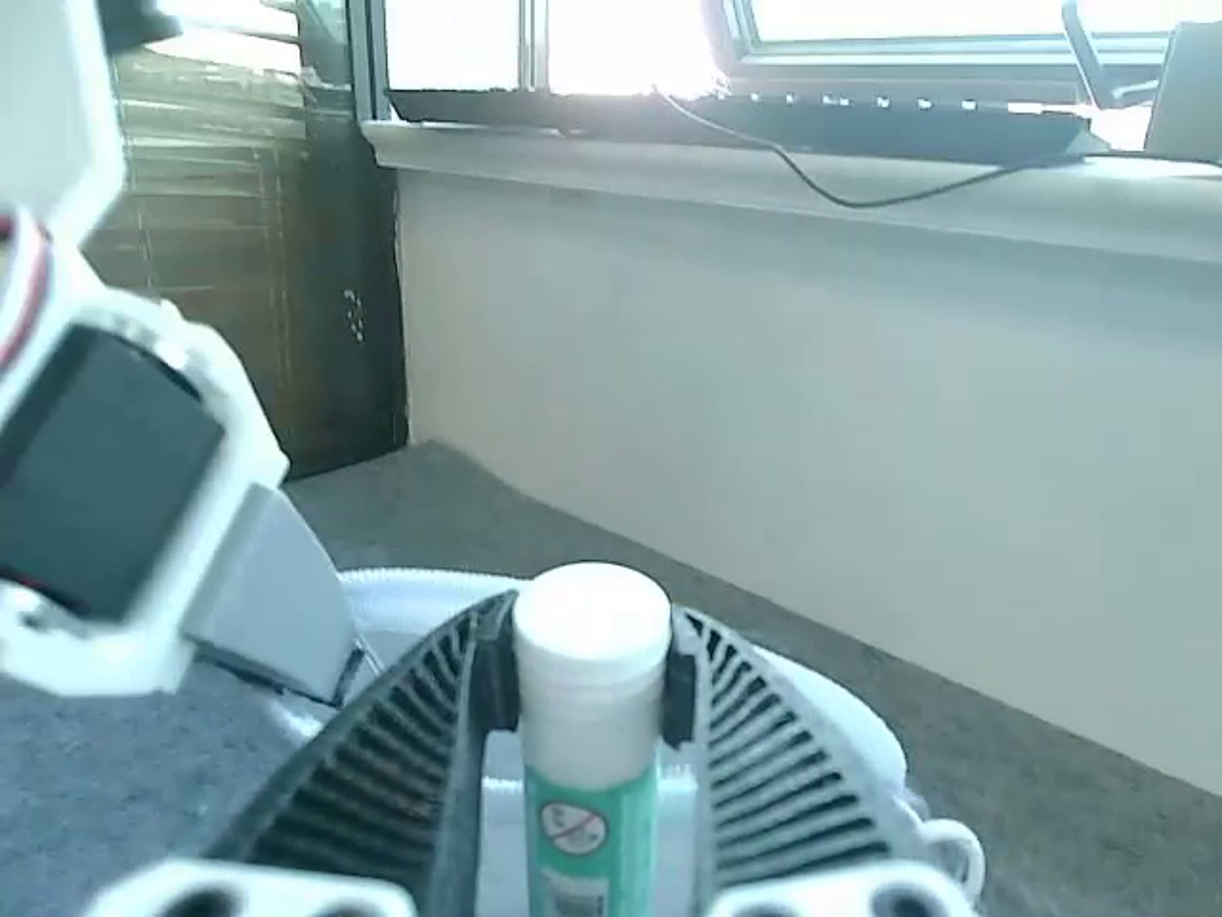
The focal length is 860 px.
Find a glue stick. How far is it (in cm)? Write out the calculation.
Location: (592, 621)
Edges: (522, 740), (657, 740)
Apparent size = 657 - 522 = 135 px
Actual size: about 1.9 cm
Distance from the camera = focal length * actual size / apparent size = 860 * 1.9 / 135 = 12.1 cm
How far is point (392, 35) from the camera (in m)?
0.70
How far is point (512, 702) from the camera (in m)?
0.12
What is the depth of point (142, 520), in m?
0.11
